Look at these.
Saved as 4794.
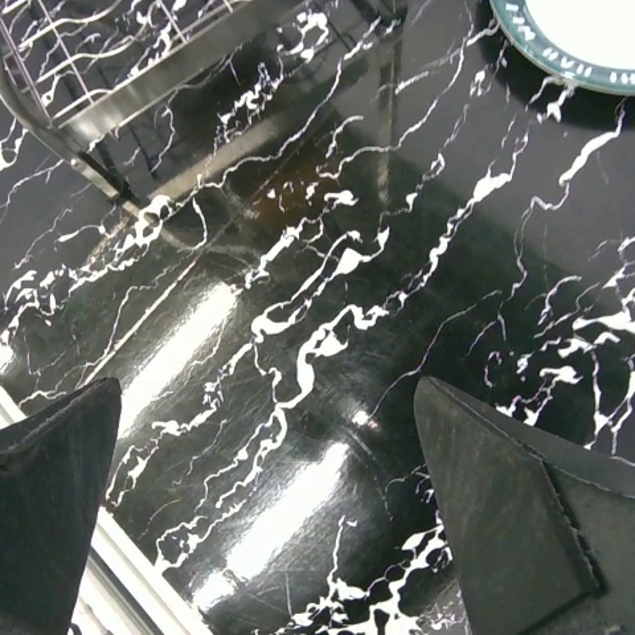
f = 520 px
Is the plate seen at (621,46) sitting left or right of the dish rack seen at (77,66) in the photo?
right
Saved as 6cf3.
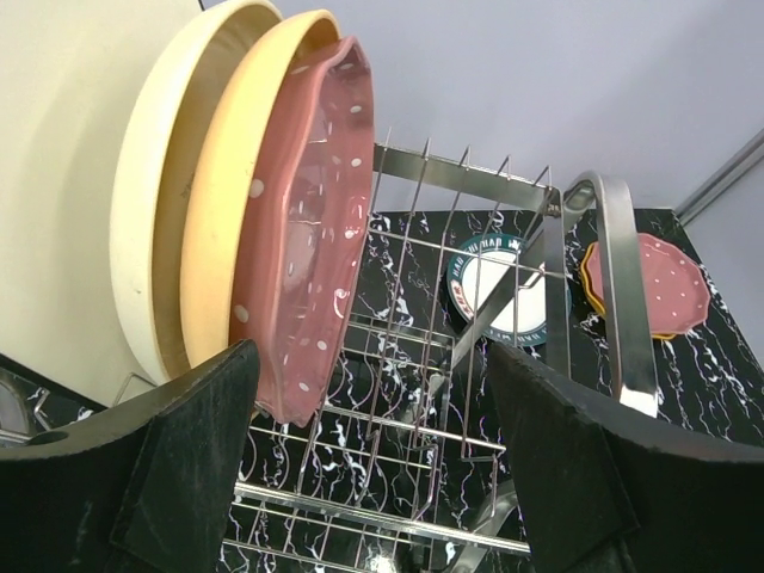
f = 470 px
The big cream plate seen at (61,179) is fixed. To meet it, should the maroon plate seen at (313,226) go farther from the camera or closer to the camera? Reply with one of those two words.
closer
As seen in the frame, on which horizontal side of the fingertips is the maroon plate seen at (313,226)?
left
